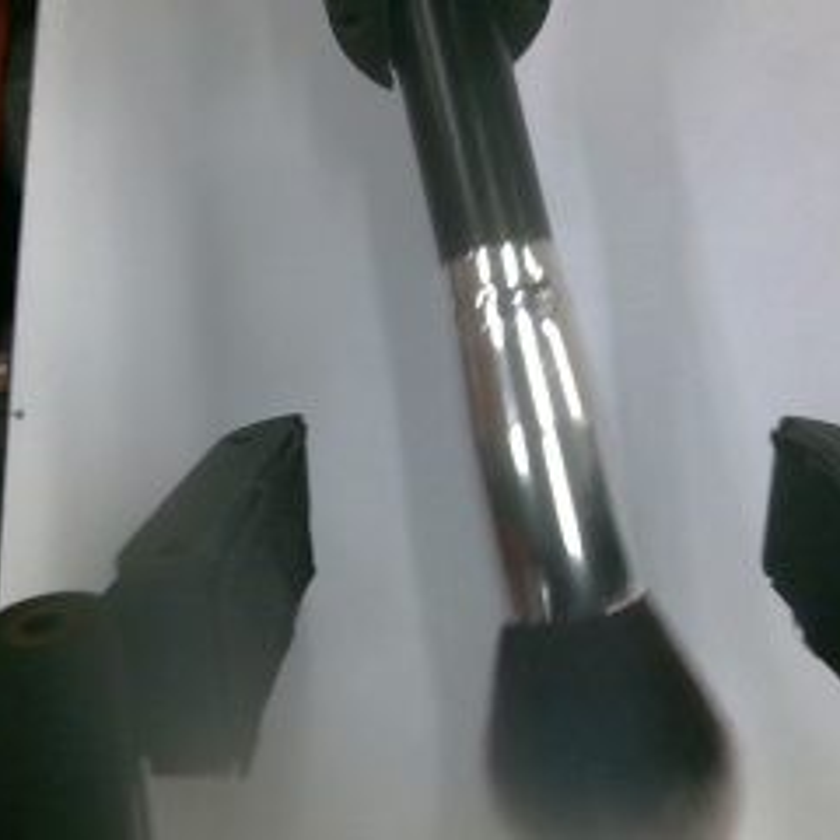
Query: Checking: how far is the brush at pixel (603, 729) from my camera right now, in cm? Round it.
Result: Around 8 centimetres.
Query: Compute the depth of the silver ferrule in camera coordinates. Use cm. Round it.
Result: Roughly 9 centimetres.
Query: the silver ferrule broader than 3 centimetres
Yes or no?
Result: no
